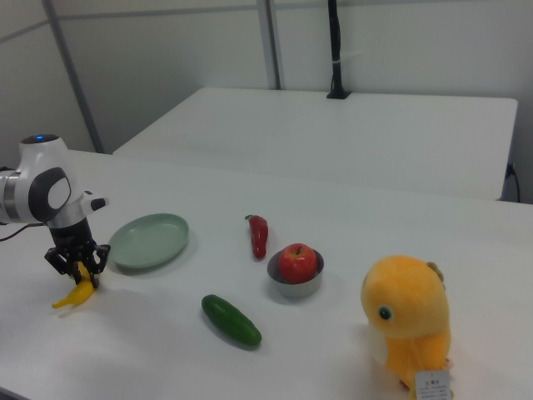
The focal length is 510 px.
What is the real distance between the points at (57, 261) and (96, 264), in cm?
7.9
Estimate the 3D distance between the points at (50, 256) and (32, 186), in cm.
25.8
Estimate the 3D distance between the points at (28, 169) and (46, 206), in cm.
7.3
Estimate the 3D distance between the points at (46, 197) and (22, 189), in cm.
3.9
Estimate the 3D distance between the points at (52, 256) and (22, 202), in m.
0.25
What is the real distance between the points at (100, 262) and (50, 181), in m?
0.25
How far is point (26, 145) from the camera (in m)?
0.92
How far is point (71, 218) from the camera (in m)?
1.00
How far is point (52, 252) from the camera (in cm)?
108.4
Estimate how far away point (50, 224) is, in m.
1.00
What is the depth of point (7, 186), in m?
0.87
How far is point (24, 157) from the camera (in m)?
0.91
